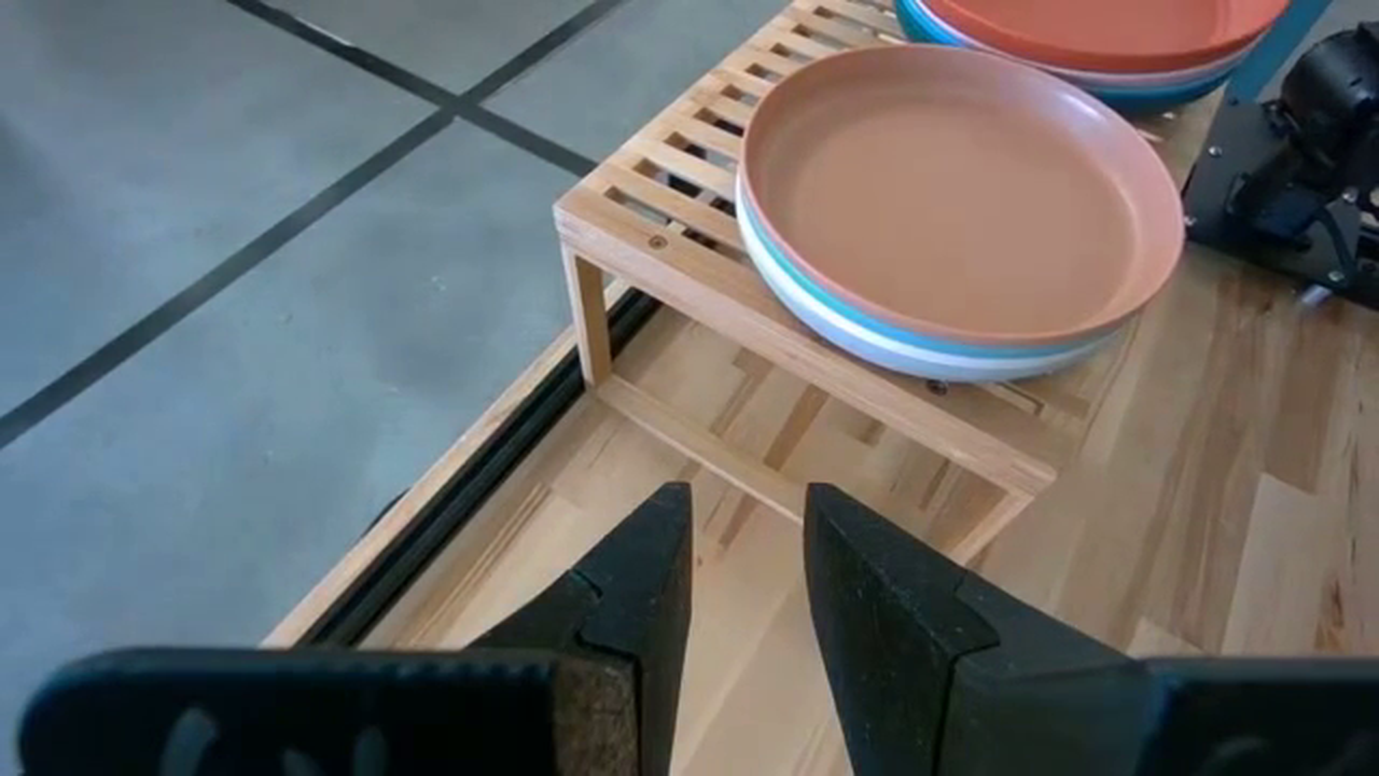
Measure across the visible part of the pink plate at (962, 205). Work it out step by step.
Actual span: about 18.3 cm
Opposite edges: (745, 152), (1182, 239)
Apparent span = sqrt((1182 - 745)^2 + (239 - 152)^2) = 446 px
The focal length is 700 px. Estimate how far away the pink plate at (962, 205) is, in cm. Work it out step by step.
Depth = focal length * actual span / apparent span = 700 * 18.3 / 446 = 28.7 cm
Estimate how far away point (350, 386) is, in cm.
149.2
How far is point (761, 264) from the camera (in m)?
0.293
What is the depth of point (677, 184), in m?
0.361
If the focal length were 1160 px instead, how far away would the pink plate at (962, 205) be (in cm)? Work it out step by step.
Depth = focal length * actual span / apparent span = 1160 * 18.3 / 446 = 47.6 cm
